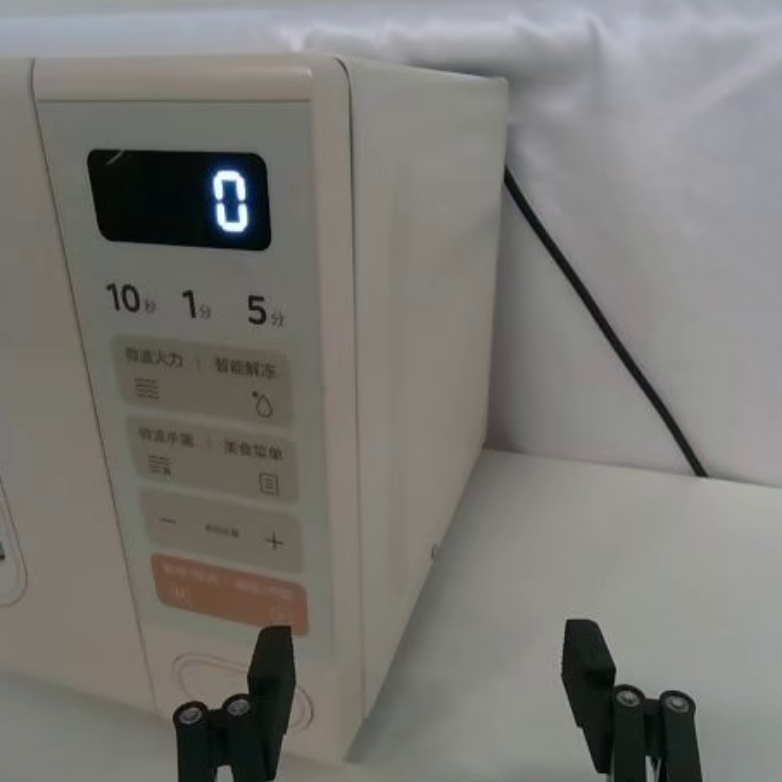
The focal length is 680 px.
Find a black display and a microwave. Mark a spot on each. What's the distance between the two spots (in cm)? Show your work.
Black display: pixel (187, 199), depth ≈ 17.6 cm
Microwave: pixel (168, 309), depth ≈ 19.2 cm
Offset across the image ≈ 2.8 cm
Depth offset = 19.2 − 17.6 = 1.6 cm
Straight-line distance = √(offset across the image² + depth offset²) = √(2.8² + 1.6²) = 3.2 cm
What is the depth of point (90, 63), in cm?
17.2
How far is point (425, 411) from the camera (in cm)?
30.2
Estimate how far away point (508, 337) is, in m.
0.486
